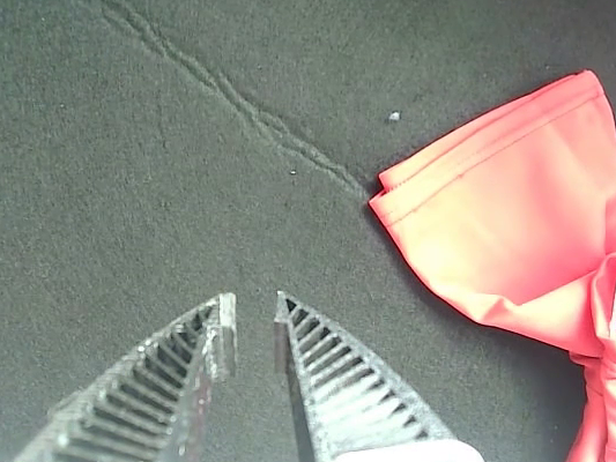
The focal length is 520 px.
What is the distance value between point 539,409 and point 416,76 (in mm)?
216

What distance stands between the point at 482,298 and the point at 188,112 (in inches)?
8.97

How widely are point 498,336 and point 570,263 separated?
5.8 centimetres

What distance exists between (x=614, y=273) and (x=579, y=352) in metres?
0.048

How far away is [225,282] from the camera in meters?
0.336

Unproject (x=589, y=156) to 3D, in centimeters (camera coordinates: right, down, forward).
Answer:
(16.2, -4.3, 31.5)

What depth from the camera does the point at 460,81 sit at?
33.7 centimetres

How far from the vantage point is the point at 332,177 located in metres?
0.346

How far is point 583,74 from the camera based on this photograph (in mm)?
318

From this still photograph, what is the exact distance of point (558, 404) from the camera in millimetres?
317

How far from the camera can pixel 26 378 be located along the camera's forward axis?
0.350 m

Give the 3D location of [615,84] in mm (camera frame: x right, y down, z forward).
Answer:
(179, -85, 321)

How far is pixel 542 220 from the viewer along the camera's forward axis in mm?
317

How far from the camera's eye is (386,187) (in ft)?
1.081

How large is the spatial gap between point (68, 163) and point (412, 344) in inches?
10.50

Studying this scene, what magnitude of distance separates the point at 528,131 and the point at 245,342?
213mm

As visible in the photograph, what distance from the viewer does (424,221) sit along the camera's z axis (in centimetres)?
32.7

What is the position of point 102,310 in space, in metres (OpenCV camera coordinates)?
(-0.138, 0.053, 0.346)
